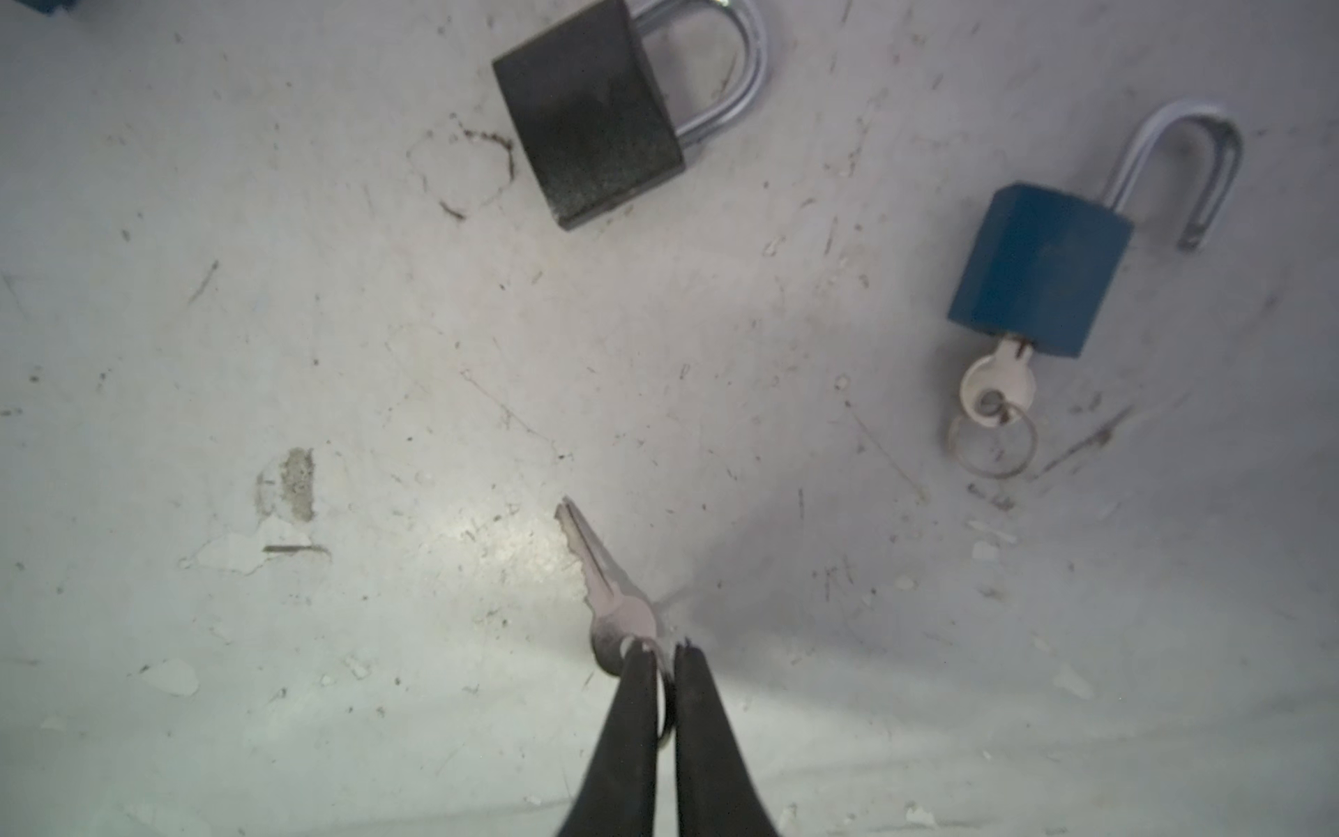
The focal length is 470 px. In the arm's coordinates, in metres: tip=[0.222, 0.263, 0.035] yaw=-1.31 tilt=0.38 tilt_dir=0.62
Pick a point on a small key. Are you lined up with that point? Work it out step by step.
Small key: pixel (604, 580)
Going straight down, the gripper lands at: (666, 619)
Error right in the image: about -0.015 m
Error up in the image: about 0.009 m
Image right, in the arm's axes = (cos(yaw), sin(yaw)) = (cos(-1.31), sin(-1.31)) = (0.258, -0.966)
Image up, in the arm's axes = (-sin(yaw), cos(yaw)) = (0.966, 0.258)
Move = error right * image right + error up * image up = -0.015 * (0.258, -0.966) + 0.009 * (0.966, 0.258) = (0.005, 0.017) m
New position = tip + move = (0.222, 0.263) + (0.005, 0.017) = (0.227, 0.280) m
Distance to move = sqrt(0.005^2 + 0.017^2) = 0.018 m
Lined up (within 0.02 m)? 0.018 < 0.02, so yes
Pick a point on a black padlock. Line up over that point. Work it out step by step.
Black padlock: pixel (591, 116)
Going straight down, the gripper lands at: (666, 619)
Error right in the image: about -0.013 m
Error up in the image: about 0.102 m
Image right, in the arm's axes = (cos(yaw), sin(yaw)) = (cos(-1.31), sin(-1.31)) = (0.258, -0.966)
Image up, in the arm's axes = (-sin(yaw), cos(yaw)) = (0.966, 0.258)
Move = error right * image right + error up * image up = -0.013 * (0.258, -0.966) + 0.102 * (0.966, 0.258) = (0.095, 0.039) m
New position = tip + move = (0.222, 0.263) + (0.095, 0.039) = (0.317, 0.302) m
Distance to move = sqrt(0.095^2 + 0.039^2) = 0.103 m
Lined up before moving (within 0.02 m)? 0.103 >= 0.02, so no
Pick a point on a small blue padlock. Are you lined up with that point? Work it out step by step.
Small blue padlock: pixel (1037, 266)
Going straight down, the gripper lands at: (666, 619)
Error right in the image: about 0.070 m
Error up in the image: about 0.075 m
Image right, in the arm's axes = (cos(yaw), sin(yaw)) = (cos(-1.31), sin(-1.31)) = (0.258, -0.966)
Image up, in the arm's axes = (-sin(yaw), cos(yaw)) = (0.966, 0.258)
Move = error right * image right + error up * image up = 0.070 * (0.258, -0.966) + 0.075 * (0.966, 0.258) = (0.091, -0.048) m
New position = tip + move = (0.222, 0.263) + (0.091, -0.048) = (0.313, 0.215) m
Distance to move = sqrt(0.091^2 + (-0.048)^2) = 0.103 m
Lined up (within 0.02 m)? 0.103 >= 0.02, so no
